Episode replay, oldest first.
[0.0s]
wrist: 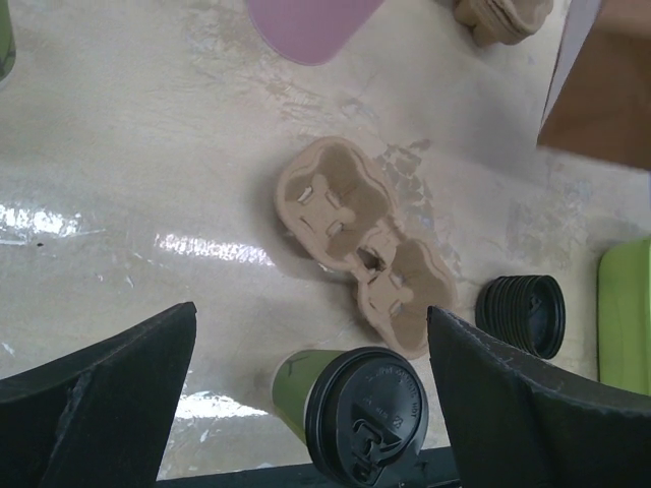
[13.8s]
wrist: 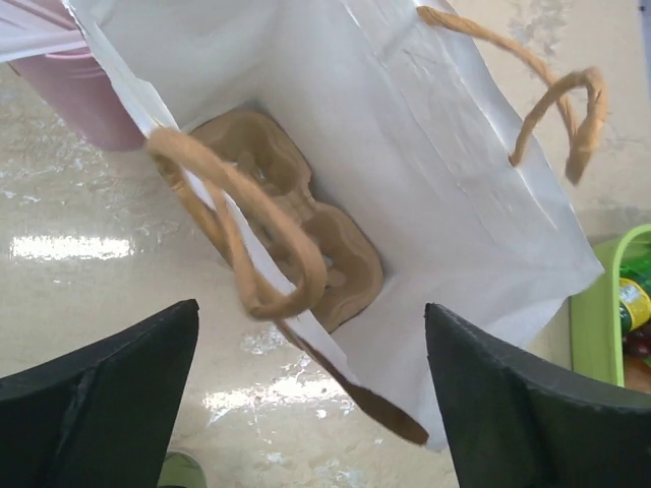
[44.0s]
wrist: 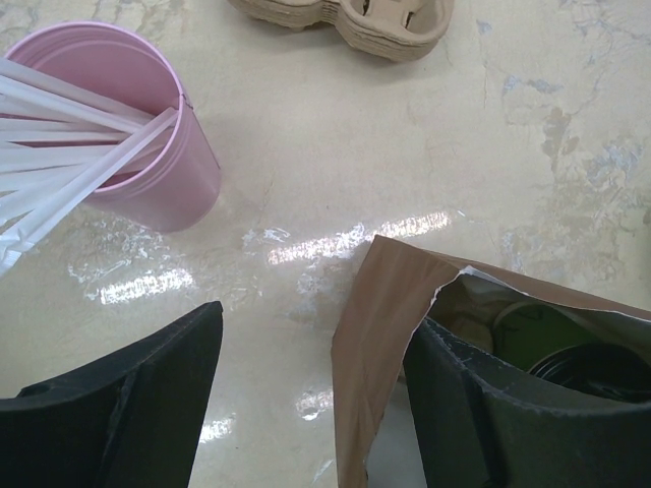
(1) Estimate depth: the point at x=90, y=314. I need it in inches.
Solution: Roughly 14.1 inches
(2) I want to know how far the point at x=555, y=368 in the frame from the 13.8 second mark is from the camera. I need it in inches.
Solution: Roughly 3.4 inches
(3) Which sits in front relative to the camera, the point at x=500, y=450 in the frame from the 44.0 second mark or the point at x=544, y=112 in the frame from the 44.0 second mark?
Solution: The point at x=500, y=450 in the frame from the 44.0 second mark
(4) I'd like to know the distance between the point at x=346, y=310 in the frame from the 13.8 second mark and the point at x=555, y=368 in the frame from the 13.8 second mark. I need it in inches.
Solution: Roughly 10.7 inches
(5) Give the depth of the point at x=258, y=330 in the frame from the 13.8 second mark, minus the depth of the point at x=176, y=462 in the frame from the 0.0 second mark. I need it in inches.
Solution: 3.5 inches
